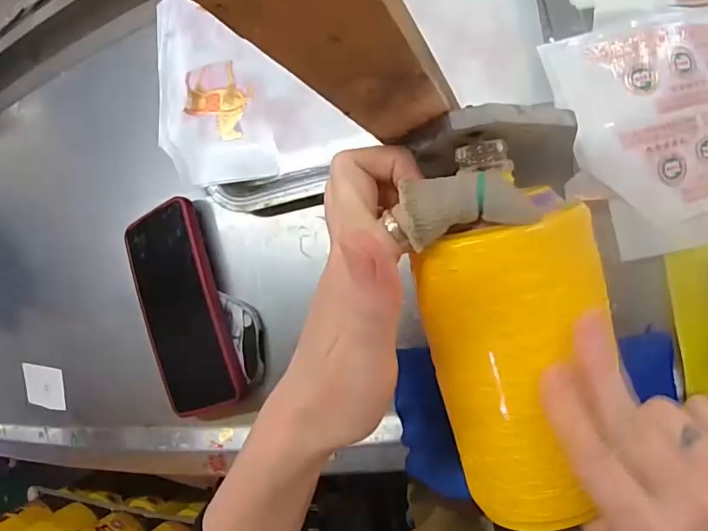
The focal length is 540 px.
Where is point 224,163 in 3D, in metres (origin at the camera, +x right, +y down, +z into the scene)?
(-0.102, -0.078, 0.403)

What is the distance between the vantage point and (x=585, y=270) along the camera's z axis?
210 mm

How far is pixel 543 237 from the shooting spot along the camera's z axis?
20.7 cm

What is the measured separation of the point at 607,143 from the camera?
0.302 metres

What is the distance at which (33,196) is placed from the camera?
1.750 feet

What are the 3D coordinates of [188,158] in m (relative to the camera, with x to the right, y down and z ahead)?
(-0.136, -0.083, 0.412)

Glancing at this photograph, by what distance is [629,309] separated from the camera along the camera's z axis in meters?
0.317

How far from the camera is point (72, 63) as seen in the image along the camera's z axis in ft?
1.684

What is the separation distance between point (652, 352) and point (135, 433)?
453 mm

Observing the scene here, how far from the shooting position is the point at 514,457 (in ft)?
0.738

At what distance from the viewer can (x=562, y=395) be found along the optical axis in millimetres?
202

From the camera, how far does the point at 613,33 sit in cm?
29.8

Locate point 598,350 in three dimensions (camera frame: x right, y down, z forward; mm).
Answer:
(99, 36, 201)
